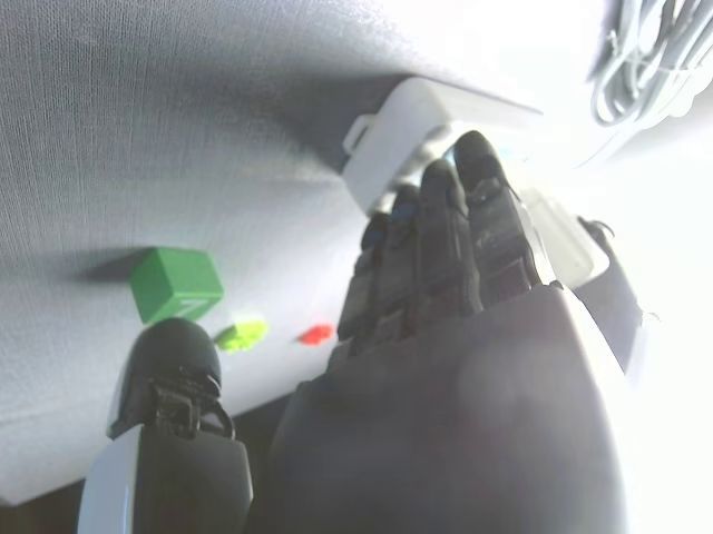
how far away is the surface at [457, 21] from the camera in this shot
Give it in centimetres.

Approximately 14.6 centimetres.

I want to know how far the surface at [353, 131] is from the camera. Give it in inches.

Approximately 6.7 inches.

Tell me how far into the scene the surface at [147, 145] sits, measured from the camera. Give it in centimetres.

Approximately 12.6 centimetres.

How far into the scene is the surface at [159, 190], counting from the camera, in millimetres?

Approximately 145 millimetres.

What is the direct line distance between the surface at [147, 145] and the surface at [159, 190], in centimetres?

Approximately 2.4 centimetres.

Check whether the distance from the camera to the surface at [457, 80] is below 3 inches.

No.

